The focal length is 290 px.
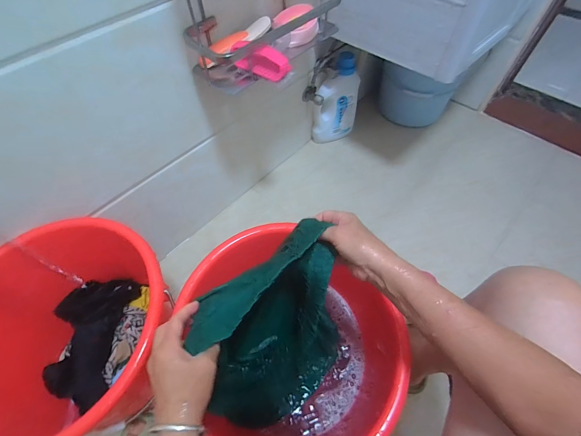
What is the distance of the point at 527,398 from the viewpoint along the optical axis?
252 mm

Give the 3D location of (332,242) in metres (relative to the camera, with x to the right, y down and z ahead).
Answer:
(0.052, 0.029, 0.357)

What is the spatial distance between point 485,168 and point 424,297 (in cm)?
108.0

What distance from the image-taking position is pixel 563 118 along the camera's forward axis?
118.3cm

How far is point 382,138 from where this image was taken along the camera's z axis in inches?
52.16

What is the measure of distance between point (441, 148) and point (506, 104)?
0.315m

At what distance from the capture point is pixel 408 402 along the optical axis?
2.162 ft

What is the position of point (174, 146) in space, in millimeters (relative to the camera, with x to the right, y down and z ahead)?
(-263, -162, 663)

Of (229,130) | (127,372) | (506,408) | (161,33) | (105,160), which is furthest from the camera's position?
(229,130)

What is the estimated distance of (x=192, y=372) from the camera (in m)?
0.305

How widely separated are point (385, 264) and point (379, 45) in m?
0.605

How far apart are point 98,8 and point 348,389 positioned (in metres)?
0.754

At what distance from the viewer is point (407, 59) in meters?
0.677

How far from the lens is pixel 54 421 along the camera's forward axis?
0.568m

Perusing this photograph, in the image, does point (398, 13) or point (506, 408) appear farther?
point (398, 13)

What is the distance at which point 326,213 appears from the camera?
405 millimetres

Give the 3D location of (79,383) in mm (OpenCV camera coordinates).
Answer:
(-441, 345, 613)

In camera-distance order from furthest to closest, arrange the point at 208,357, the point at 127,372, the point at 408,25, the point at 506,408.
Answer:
the point at 408,25 > the point at 127,372 > the point at 208,357 > the point at 506,408

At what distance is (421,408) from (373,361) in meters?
0.206

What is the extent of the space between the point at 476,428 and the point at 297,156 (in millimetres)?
885

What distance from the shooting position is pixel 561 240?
34.44 inches

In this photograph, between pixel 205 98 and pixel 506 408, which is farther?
pixel 205 98

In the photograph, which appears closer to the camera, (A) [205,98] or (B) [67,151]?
(B) [67,151]
